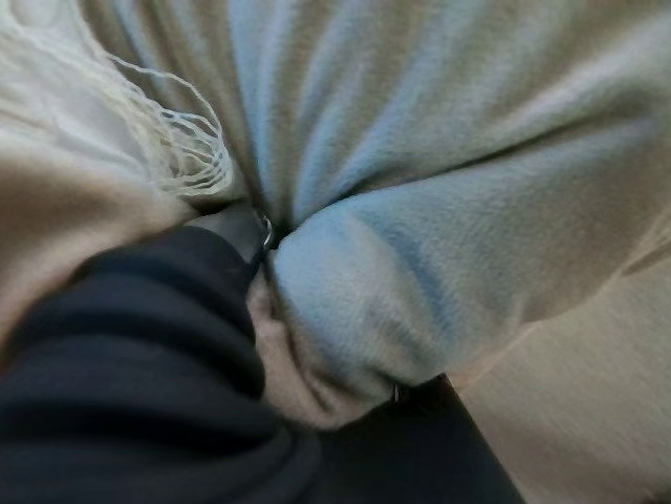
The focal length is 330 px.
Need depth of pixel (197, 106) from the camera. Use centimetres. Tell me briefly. The range from the camera to pixel (197, 106) is 9.4 centimetres.
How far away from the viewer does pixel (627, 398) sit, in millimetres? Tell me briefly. The distance from the camera to pixel (627, 398) is 292 millimetres.
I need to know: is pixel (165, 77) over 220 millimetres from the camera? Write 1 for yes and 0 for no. 0
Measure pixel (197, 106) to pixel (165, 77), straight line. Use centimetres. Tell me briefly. Pixel (197, 106) and pixel (165, 77) sit about 1.1 centimetres from each other.
